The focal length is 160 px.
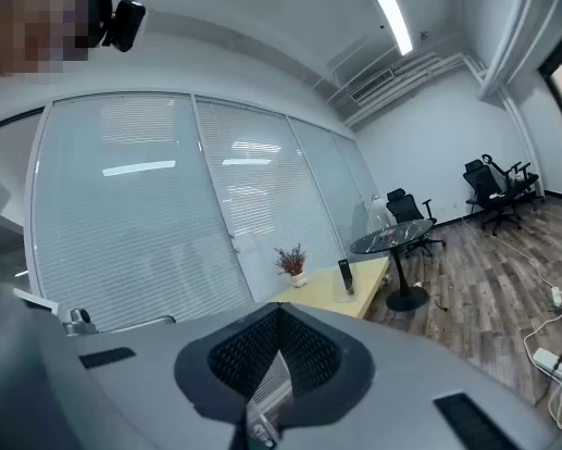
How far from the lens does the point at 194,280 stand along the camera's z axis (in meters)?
0.797

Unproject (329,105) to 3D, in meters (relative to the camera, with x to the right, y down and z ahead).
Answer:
(1.034, -2.511, 2.921)

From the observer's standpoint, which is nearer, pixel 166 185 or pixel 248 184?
pixel 166 185

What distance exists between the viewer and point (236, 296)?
3.002 ft

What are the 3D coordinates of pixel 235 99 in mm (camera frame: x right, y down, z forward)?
(-442, -1218, 1322)

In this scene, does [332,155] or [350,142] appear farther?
[350,142]

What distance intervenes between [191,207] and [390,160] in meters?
3.604

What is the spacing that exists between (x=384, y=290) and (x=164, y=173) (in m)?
2.446

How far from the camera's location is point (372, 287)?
628mm

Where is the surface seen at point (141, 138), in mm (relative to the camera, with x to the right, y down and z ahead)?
(-880, -545, 773)

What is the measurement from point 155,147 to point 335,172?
1996 millimetres

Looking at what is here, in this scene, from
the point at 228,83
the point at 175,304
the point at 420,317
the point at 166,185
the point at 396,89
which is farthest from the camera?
the point at 396,89

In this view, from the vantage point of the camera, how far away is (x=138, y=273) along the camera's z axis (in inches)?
25.05

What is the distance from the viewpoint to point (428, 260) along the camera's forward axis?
1800mm

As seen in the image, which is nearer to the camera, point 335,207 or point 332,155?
point 335,207

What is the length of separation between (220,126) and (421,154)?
3.458m

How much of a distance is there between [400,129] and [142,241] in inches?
162.37

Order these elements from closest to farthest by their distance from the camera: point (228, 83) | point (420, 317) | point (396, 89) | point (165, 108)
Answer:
point (165, 108) → point (420, 317) → point (228, 83) → point (396, 89)

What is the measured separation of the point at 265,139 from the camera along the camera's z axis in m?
1.461

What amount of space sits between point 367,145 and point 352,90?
1.185 metres

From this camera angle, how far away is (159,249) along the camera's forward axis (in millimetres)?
729

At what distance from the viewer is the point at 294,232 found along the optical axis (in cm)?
133.7

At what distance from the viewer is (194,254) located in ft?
2.742
